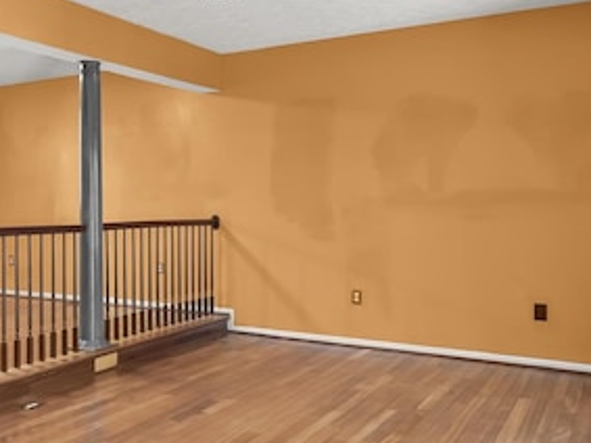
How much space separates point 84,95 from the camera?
15.4ft

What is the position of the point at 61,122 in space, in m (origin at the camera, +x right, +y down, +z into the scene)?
(-2.61, -1.11, 7.16)

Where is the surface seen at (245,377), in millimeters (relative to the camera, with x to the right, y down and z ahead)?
(-356, 1052, 4551)

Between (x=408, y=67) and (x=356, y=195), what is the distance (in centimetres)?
105

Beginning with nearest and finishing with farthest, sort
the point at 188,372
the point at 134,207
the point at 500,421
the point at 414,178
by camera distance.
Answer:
the point at 500,421 → the point at 188,372 → the point at 414,178 → the point at 134,207

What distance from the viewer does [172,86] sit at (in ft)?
20.3

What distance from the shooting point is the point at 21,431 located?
3265 millimetres

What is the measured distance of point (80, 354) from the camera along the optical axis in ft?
14.6

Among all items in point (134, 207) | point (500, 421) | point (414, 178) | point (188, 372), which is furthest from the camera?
point (134, 207)

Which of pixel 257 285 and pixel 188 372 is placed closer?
pixel 188 372

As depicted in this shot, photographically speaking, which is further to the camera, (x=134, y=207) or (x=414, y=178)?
(x=134, y=207)

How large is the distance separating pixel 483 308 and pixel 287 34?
8.47 ft

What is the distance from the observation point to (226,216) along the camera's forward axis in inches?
241

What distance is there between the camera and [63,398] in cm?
393

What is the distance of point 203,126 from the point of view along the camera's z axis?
6.23m

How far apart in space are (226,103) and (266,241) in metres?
1.31

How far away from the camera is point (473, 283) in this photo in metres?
5.30

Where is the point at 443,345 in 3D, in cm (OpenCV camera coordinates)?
(107, 94, 538)

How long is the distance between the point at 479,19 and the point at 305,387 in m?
2.95

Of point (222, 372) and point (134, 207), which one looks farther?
point (134, 207)

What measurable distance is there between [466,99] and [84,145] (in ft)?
9.27

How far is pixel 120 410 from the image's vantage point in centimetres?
371

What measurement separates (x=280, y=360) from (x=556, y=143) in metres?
2.44
